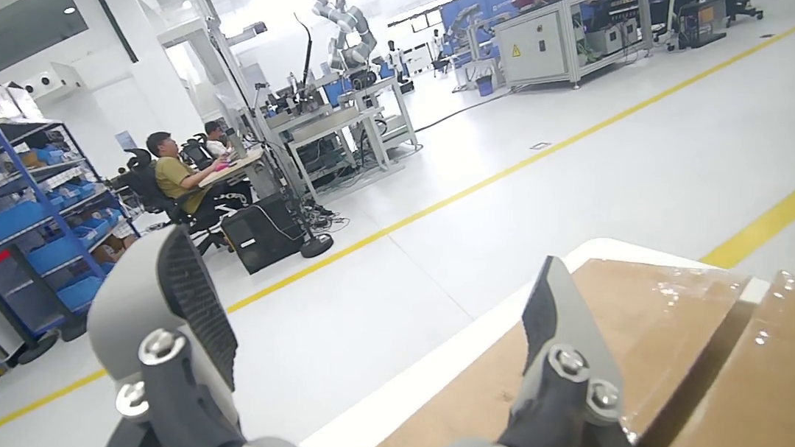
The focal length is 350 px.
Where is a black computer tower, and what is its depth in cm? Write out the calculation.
Location: (263, 233)
Edge pixels: (234, 247), (294, 218)
Span in the image = √((294 - 234)² + (247 - 218)²) = 67 px
Physical span ≈ 49.0 cm
Depth = focal length · physical span / span in the image = 350 · 49.0 / 67 = 256.0 cm
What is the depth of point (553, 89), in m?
4.120
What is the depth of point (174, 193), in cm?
308.6
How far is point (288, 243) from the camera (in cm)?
267.0
